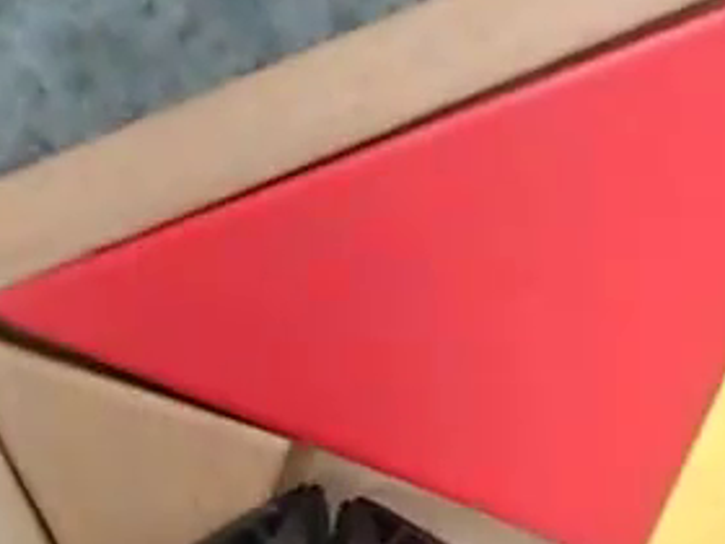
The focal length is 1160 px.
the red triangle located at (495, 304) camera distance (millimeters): 114
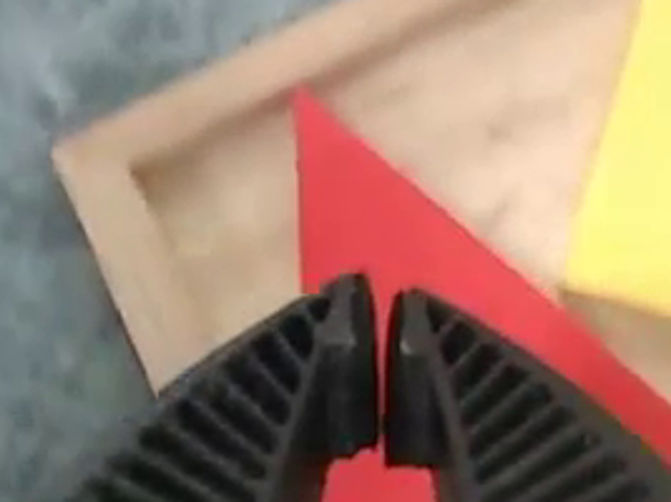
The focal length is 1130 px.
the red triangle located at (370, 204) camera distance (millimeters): 184
